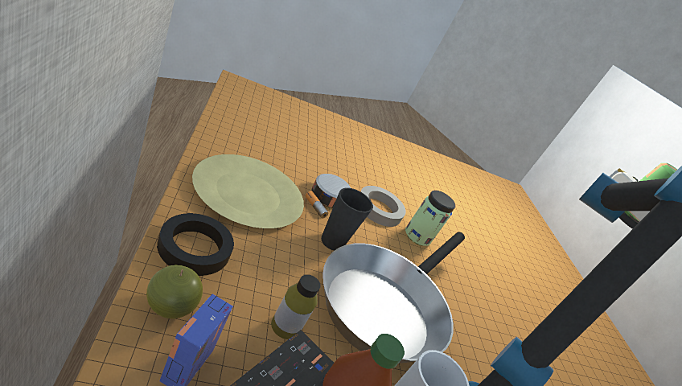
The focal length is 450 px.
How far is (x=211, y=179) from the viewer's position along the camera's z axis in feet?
2.777

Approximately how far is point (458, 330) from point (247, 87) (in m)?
0.840

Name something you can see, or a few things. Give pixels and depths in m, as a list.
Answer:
- battery (317,204): 0.914 m
- cup (346,217): 0.794 m

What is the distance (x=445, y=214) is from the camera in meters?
0.935

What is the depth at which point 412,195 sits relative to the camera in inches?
45.56

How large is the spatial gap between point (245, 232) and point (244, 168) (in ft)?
0.606

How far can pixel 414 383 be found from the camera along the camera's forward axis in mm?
552

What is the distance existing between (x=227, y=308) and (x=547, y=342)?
40.7 cm

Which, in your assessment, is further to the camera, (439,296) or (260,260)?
(439,296)

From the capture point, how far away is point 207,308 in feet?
1.694

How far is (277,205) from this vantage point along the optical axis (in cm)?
87.7

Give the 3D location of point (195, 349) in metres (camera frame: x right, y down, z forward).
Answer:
(-0.155, 0.167, 0.477)

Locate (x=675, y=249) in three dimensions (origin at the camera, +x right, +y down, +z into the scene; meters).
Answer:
(0.740, 0.125, 0.991)

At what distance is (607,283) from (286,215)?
0.530 m

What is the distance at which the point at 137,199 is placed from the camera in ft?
6.517

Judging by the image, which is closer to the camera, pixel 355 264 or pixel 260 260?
pixel 260 260

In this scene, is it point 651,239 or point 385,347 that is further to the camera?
point 651,239

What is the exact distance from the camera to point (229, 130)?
1.028m
